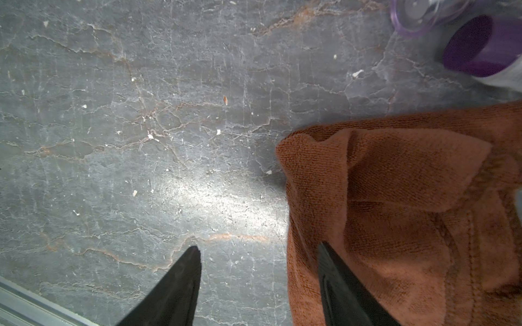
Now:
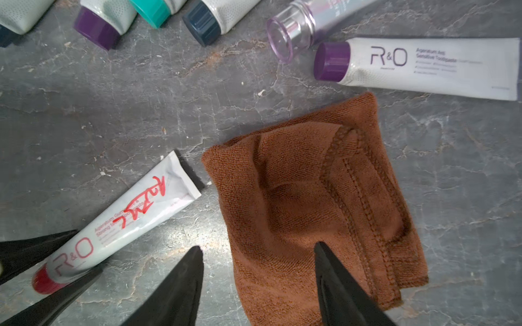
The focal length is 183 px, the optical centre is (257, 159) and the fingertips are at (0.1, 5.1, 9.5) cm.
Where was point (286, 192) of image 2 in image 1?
[375, 208]
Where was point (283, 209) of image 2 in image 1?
[367, 228]
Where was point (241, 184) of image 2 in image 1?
[331, 194]
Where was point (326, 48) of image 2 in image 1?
[494, 26]
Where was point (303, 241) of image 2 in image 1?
[384, 269]
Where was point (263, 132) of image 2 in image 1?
[360, 129]
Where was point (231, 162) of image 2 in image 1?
[323, 163]
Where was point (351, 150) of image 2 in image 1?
[505, 183]
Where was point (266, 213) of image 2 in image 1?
[344, 228]
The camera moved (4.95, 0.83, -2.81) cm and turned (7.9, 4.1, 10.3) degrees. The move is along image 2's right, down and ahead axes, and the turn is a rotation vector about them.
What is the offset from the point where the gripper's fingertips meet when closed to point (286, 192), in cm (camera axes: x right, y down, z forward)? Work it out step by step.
In image 1: (375, 208)
Lens distortion: small
With the camera's turn undone = (375, 208) rotated by (-7.9, -4.1, -10.3) degrees = (370, 212)
Disparity in x = 370 - 286 = 84 px
Pixels from centre = 370 - 257 = 113 px
Depth = (focal length * move right - pixels from centre * move ahead) / disparity = (183 * 4.95 - 113 * (-2.81)) / 84 = (905.85 - (-317.53)) / 84 = 1223.38 / 84 = 14.6 cm
Right of the camera ≈ 2.3 cm
Down from the camera ≈ 2.4 cm
From the fingertips = (right, down, depth) - fingertips = (2.3, 2.4, 14.6) - (0.1, 5.1, 9.5) = (2.2, -2.7, 5.1) cm
Would closing now pinch that exact spot? no
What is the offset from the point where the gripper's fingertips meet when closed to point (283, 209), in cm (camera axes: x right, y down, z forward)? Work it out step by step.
In image 1: (367, 228)
Lens distortion: small
With the camera's turn undone = (367, 228) rotated by (-7.9, -4.1, -10.3) degrees = (368, 234)
Disparity in x = 368 - 283 = 85 px
Pixels from centre = 368 - 257 = 111 px
Depth = (focal length * move right - pixels from centre * move ahead) / disparity = (183 * 4.95 - 111 * (-2.81)) / 85 = (905.85 - (-311.91)) / 85 = 1217.76 / 85 = 14.3 cm
Right of the camera ≈ 2.1 cm
Down from the camera ≈ 3.7 cm
From the fingertips = (right, down, depth) - fingertips = (2.1, 3.7, 14.3) - (0.1, 5.1, 9.5) = (2.0, -1.4, 4.8) cm
Would closing now pinch that exact spot? no
